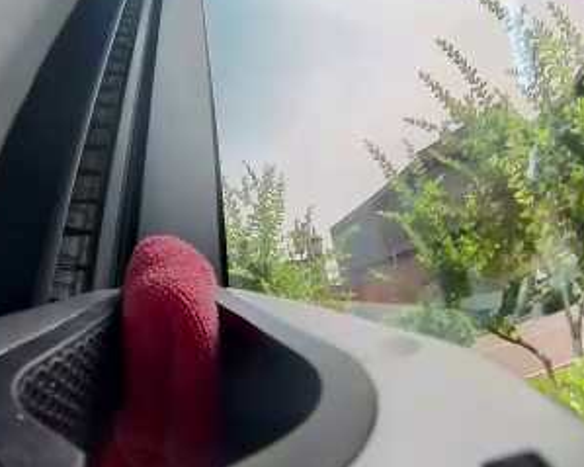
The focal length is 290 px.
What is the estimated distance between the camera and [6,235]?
89mm

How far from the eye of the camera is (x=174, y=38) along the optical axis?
0.606ft

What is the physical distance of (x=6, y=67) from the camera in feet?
0.336

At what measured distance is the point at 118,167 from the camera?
4.56 inches

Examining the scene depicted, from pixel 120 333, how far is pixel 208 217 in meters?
0.085

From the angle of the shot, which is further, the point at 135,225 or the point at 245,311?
the point at 135,225

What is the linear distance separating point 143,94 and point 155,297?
0.412ft

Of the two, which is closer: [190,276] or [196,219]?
[190,276]

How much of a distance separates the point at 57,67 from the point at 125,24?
2.35 inches

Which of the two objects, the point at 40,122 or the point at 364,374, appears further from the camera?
the point at 40,122

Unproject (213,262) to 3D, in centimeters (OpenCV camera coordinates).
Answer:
(-3.9, 1.6, 15.3)

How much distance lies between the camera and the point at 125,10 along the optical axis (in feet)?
0.494

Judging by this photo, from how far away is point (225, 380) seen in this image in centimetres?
9.4

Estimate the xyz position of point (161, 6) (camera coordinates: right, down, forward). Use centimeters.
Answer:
(-9.8, -19.1, 18.4)

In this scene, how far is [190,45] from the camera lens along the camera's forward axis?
199 mm

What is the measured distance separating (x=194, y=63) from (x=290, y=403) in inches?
8.70

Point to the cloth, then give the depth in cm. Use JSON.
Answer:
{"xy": [161, 383], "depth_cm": 8.1}

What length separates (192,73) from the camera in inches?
7.36
